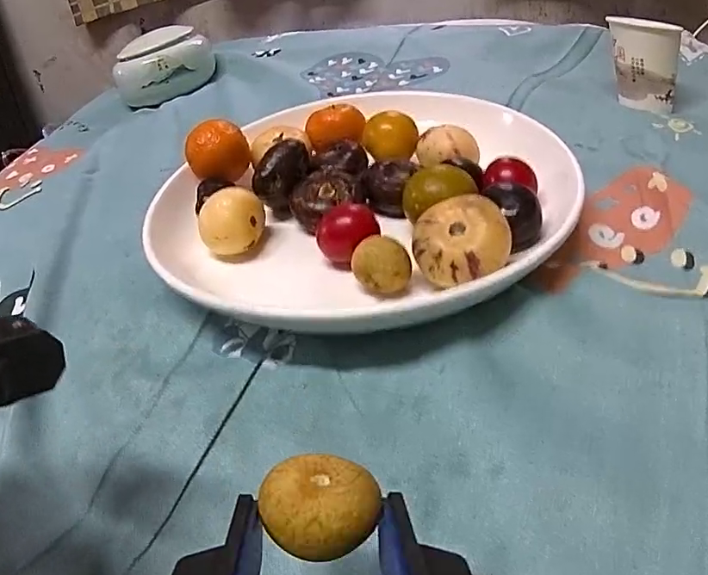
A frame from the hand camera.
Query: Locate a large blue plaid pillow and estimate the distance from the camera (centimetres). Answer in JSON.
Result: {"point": null, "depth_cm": null}
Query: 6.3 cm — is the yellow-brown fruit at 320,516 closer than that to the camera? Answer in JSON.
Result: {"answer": false}
